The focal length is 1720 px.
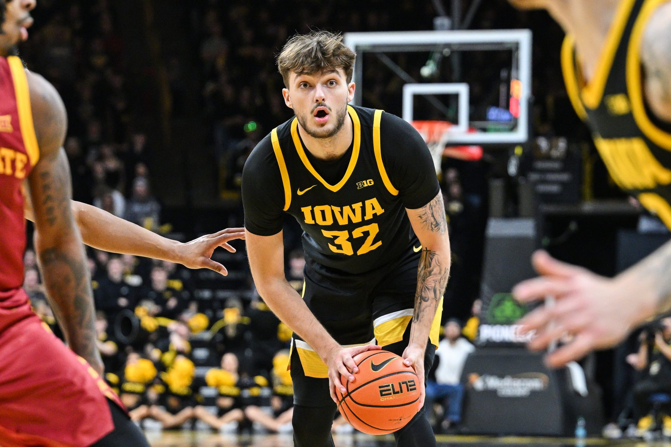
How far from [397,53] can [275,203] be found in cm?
1556

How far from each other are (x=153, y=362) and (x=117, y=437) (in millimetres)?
18899

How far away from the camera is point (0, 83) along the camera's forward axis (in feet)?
18.4

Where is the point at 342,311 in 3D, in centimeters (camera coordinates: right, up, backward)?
(4, -48, -937)

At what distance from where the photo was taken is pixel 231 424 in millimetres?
23032

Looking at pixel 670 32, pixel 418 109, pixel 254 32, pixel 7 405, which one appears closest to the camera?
pixel 670 32

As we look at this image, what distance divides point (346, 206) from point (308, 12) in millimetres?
27233

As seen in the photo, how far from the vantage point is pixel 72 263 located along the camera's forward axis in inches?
236

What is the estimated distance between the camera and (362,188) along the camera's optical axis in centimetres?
878

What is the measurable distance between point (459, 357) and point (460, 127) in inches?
124

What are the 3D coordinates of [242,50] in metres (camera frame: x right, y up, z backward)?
(-1.87, 3.48, -34.64)

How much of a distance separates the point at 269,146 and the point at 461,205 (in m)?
19.5

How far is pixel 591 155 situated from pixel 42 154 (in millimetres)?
26277

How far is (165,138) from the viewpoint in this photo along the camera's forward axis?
35929 mm

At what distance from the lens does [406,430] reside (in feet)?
27.6

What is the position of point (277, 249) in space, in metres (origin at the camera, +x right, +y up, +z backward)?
(-0.31, -0.14, -9.07)

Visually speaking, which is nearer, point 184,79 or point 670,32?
point 670,32

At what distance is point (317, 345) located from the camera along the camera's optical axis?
342 inches

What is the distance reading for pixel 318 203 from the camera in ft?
29.0

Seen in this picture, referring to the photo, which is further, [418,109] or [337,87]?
[418,109]

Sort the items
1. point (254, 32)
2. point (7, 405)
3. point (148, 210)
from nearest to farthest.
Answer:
point (7, 405)
point (148, 210)
point (254, 32)

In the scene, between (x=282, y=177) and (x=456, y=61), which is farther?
(x=456, y=61)

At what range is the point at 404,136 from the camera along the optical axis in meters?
8.68
